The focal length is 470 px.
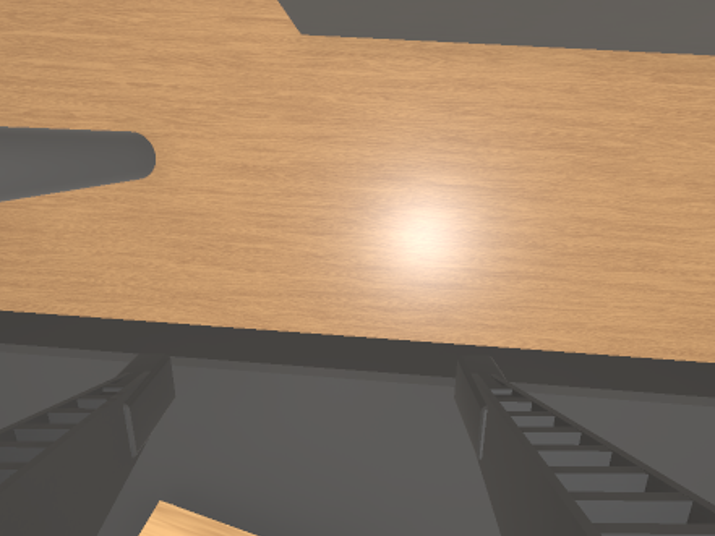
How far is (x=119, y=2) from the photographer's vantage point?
0.854m

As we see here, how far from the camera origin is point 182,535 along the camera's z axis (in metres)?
0.145

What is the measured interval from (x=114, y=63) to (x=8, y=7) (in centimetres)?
20.3

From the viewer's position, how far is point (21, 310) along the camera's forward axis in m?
1.013

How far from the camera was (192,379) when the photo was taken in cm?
14.2

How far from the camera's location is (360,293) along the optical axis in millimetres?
977

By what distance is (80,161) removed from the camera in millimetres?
681

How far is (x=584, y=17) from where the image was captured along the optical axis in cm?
65.2

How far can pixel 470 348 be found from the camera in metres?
0.163

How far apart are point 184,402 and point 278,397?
3.0cm

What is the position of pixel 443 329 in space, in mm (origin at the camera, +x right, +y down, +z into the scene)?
(180, 133, 990)

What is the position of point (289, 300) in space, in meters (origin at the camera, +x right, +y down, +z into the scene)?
(-0.144, 0.071, 0.986)

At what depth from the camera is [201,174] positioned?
36.43 inches

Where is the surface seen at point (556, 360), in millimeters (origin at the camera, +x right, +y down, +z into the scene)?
(67, 31, 158)

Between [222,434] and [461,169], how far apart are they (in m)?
0.832
